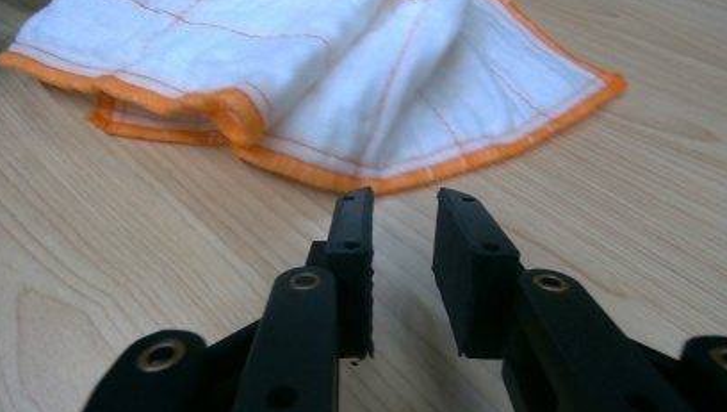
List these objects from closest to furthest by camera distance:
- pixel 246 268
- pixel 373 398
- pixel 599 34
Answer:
pixel 373 398 → pixel 246 268 → pixel 599 34

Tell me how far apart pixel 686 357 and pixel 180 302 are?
0.126m

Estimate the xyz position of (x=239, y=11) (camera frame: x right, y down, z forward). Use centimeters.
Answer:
(-5.0, -7.9, 15.7)

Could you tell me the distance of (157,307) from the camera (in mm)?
123

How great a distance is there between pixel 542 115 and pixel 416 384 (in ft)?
0.409

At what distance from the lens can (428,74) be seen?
6.30 inches

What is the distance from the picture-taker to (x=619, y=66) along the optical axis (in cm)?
18.7

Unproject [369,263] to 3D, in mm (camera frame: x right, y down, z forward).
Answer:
(1, 11, 77)

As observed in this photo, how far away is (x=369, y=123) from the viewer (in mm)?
142

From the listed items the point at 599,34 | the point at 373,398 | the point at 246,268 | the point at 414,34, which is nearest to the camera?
the point at 373,398

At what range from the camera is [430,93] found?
0.173m

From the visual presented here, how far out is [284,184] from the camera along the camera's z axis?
15.0 cm

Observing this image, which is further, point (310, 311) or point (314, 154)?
point (314, 154)

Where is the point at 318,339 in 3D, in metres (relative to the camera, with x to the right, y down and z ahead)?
(-0.007, 0.020, 0.058)

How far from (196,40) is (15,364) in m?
0.121

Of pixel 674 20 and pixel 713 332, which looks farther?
pixel 674 20

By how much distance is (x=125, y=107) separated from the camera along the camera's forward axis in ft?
0.545

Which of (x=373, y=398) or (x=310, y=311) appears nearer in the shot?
(x=310, y=311)

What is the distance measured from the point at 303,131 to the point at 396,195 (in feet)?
0.137

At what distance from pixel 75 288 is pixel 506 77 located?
0.632 ft

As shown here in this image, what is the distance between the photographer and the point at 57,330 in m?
0.119

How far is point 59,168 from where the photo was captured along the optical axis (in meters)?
0.154

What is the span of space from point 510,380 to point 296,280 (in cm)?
4.5
